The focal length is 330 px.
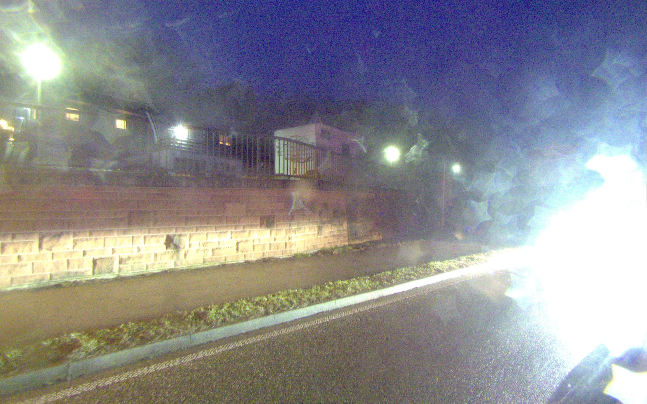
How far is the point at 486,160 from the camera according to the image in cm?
5632

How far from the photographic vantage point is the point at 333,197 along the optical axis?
9935mm

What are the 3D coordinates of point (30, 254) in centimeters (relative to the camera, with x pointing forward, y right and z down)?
(501, -432, 82)

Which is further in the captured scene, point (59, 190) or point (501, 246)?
point (501, 246)

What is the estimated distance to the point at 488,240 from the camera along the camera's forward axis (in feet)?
37.9

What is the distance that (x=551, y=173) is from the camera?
950 inches

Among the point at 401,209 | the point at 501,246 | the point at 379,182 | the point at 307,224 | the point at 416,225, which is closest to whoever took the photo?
the point at 307,224

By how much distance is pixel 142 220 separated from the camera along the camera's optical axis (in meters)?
5.98

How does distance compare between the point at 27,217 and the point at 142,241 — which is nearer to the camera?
the point at 27,217

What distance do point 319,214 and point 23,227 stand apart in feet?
20.0

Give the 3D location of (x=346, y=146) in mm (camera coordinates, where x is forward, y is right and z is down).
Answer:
(15868, 1290, -2337)

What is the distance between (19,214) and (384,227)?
11.0m

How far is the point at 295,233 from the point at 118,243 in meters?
3.73

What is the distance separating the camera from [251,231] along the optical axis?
7336 millimetres

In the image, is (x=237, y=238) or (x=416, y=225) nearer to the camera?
(x=237, y=238)

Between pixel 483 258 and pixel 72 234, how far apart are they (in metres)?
8.21

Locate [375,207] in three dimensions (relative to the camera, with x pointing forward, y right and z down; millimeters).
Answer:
(12754, 2150, 360)

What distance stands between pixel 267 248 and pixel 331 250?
6.86 feet

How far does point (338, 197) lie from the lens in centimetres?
1030

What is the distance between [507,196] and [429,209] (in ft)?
150

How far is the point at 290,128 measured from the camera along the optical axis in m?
14.3

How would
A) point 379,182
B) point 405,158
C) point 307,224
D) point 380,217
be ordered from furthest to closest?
point 405,158 → point 379,182 → point 380,217 → point 307,224

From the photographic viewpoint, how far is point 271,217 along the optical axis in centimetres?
760
